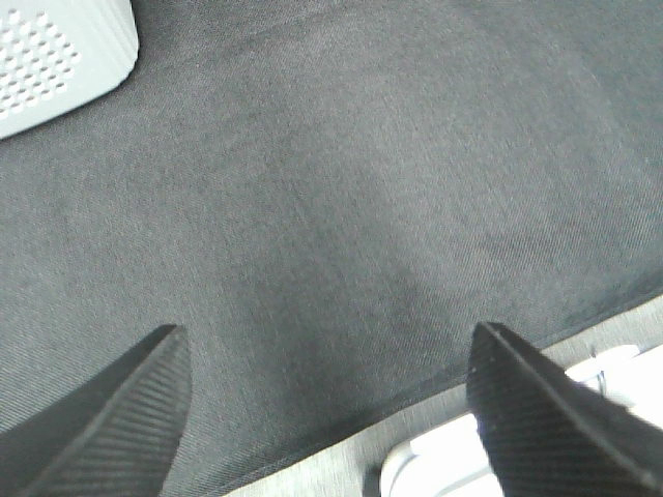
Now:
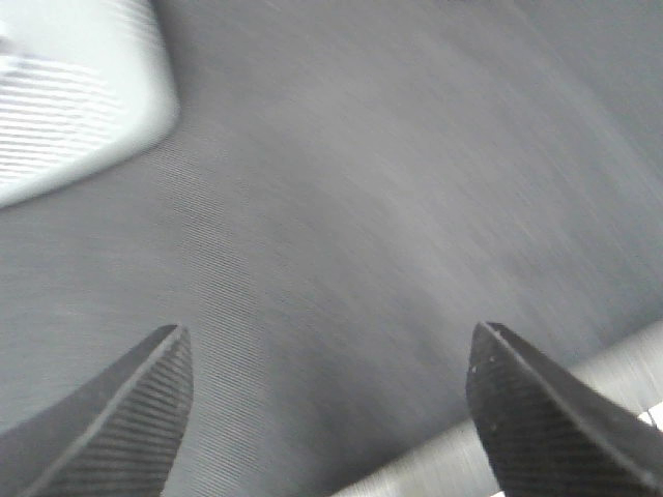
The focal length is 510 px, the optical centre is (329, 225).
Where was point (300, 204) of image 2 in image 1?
[279, 164]
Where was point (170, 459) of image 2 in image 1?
on the gripper
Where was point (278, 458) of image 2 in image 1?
[258, 421]
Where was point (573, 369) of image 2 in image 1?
[538, 339]
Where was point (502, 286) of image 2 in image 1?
[479, 257]
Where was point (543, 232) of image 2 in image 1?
[523, 202]
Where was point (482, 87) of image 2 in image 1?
[474, 37]
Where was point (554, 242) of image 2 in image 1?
[533, 213]
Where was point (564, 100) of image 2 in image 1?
[557, 57]
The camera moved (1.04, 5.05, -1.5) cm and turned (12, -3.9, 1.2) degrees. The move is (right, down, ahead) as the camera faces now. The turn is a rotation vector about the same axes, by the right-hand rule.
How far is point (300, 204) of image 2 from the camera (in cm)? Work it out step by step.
Match in image 1: (279, 164)
Lens distortion: small
With the camera's turn undone = (279, 164) rotated by (-12, 3.9, -1.2) degrees = (314, 272)
Disparity in y = 272 - 204 = 68 px
Pixels from centre = 272 - 225 = 47 px
Depth = (focal length * move down - pixels from centre * move ahead) / disparity = (510 * 5.05 - 47 * (-1.5)) / 68 = (2575.5 - (-70.5)) / 68 = 2646 / 68 = 38.9 cm
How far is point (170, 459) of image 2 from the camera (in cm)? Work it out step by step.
Match in image 1: it moves with the camera, so can't triangulate
Depth by eye: about 10.7 cm
